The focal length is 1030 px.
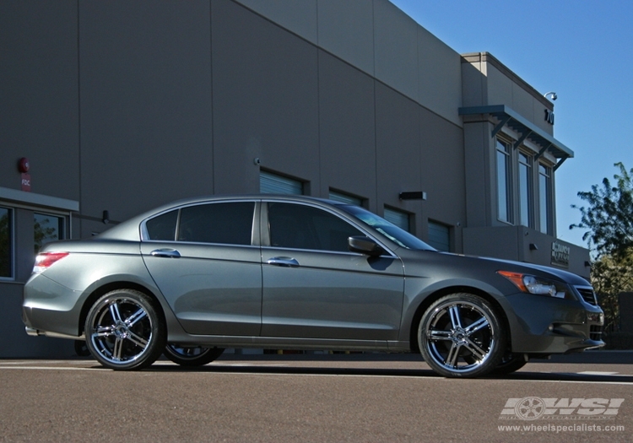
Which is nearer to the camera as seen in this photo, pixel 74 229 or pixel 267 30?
pixel 74 229

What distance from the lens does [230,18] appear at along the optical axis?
2411 centimetres

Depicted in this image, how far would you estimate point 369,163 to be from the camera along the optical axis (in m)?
30.7

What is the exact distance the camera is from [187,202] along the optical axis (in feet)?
30.3

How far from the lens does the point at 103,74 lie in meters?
19.4

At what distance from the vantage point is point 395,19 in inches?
1332

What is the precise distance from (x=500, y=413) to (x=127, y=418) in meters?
2.08

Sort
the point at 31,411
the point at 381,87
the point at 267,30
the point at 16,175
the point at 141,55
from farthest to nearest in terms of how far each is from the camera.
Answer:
the point at 381,87 → the point at 267,30 → the point at 141,55 → the point at 16,175 → the point at 31,411

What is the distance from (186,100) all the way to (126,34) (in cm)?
230

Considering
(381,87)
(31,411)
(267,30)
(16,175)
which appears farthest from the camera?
(381,87)

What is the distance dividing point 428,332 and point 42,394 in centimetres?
307

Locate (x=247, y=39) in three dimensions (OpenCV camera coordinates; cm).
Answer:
(-165, -438, 2475)

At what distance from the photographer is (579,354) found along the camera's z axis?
54.8ft

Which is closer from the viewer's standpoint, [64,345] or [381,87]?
[64,345]

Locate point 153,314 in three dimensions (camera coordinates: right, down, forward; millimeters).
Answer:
(-1383, 786, 8719)

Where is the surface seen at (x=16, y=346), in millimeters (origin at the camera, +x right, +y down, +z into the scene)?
(-4971, 2070, 17062)

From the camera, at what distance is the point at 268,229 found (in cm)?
888

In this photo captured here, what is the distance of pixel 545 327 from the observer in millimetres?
8078

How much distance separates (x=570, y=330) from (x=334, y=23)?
875 inches

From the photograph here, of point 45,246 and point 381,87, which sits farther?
point 381,87

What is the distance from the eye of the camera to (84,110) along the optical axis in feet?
61.8

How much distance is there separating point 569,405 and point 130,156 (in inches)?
590

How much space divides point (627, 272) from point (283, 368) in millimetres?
50389
